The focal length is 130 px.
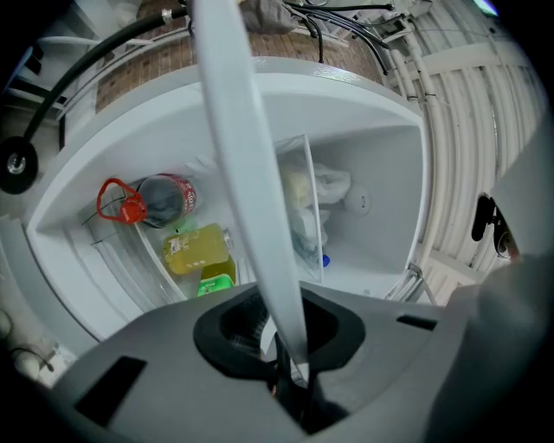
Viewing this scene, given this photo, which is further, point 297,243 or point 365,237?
point 297,243

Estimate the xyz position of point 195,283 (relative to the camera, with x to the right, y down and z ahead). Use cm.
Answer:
(-23.8, 18.6, 32.4)

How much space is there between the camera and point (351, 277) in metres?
0.373

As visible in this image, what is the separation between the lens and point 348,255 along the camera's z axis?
1.520 feet

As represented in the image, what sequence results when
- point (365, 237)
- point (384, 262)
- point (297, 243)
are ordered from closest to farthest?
point (384, 262) → point (365, 237) → point (297, 243)

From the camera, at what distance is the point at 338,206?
523 millimetres

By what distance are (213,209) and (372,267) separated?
63.2 centimetres

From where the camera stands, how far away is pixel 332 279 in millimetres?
388

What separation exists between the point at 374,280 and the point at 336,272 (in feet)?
0.416

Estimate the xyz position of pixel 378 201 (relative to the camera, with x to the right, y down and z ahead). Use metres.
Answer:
(0.308, -0.057, 0.336)

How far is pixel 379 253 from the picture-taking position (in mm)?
369

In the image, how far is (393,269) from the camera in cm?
31.8

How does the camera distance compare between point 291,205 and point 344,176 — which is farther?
point 291,205

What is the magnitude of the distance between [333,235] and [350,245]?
4.13 inches

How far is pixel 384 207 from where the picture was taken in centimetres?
32.1

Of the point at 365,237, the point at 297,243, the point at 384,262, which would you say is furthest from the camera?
the point at 297,243

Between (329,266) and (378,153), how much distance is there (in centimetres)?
39.8

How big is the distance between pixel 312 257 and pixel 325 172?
0.970 ft

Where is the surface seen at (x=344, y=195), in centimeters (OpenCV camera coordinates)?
(22.3, -7.8, 39.7)

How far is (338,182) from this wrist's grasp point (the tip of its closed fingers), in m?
0.376

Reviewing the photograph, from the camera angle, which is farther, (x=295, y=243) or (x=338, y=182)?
(x=295, y=243)

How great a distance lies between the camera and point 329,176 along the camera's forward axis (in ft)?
1.299

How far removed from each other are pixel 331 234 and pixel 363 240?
190 millimetres

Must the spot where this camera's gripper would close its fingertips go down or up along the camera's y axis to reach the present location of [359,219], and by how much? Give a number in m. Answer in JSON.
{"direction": "up", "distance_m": 0.055}

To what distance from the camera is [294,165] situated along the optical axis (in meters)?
0.461

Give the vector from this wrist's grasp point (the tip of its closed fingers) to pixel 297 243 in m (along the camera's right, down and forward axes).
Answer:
(0.080, 0.049, 0.440)
